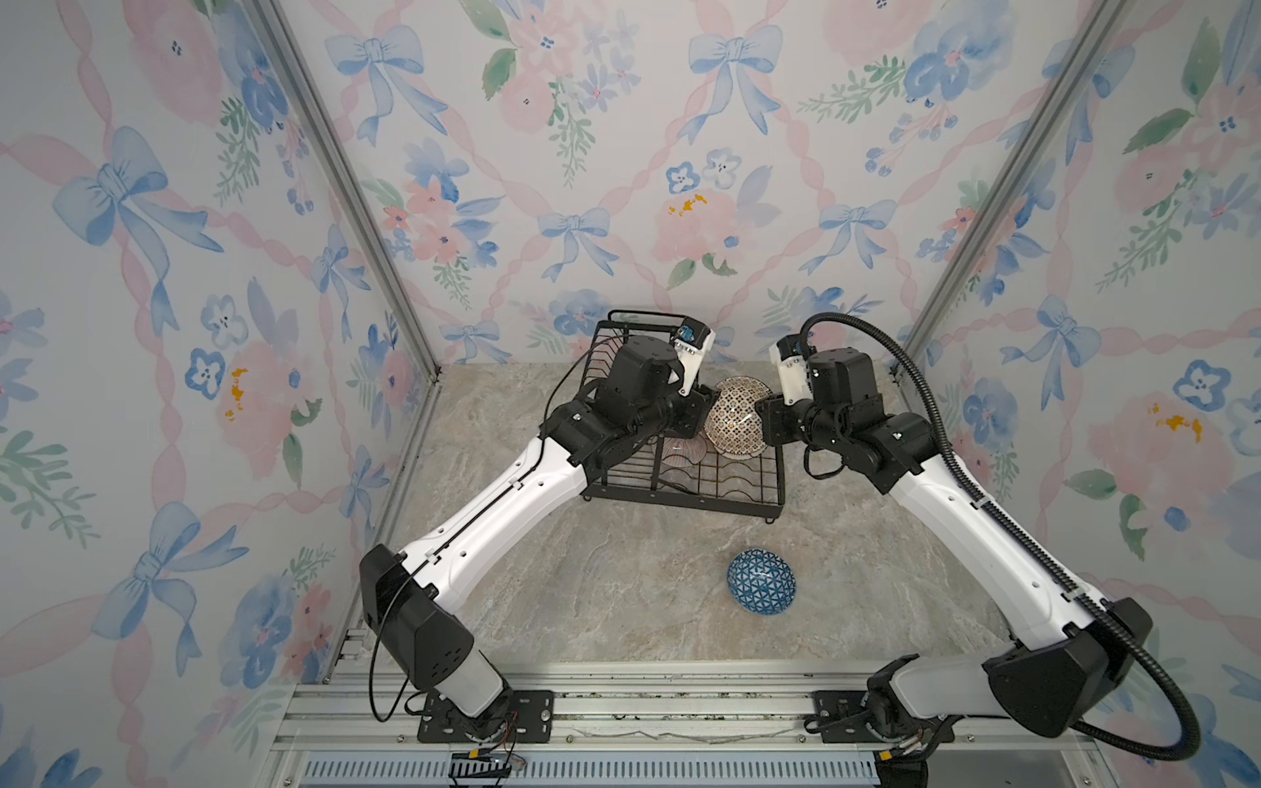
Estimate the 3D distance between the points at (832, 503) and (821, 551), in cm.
11.4
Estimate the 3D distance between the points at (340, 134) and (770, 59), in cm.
72.7
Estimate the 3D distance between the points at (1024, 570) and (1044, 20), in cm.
83.9
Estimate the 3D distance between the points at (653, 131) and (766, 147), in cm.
20.3
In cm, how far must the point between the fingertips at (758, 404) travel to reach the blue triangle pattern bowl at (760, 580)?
33.5
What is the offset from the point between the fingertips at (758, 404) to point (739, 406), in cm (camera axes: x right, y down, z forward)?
-2.9, 0.2, 0.7
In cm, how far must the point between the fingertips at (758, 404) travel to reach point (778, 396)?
9.9
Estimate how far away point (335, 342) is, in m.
0.877
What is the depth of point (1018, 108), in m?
0.816
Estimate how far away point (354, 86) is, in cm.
79.1
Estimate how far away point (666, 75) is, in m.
0.793
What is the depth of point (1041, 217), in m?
0.848
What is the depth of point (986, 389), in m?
0.972
